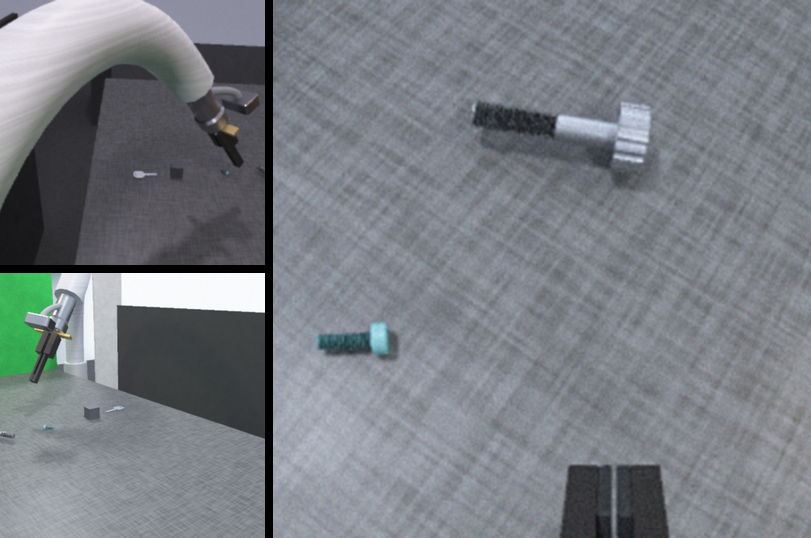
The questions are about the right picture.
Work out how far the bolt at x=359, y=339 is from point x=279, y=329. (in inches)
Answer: 1.1 in
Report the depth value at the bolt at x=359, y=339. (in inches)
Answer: 8.0 in
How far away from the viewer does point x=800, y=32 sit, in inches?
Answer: 10.9 in
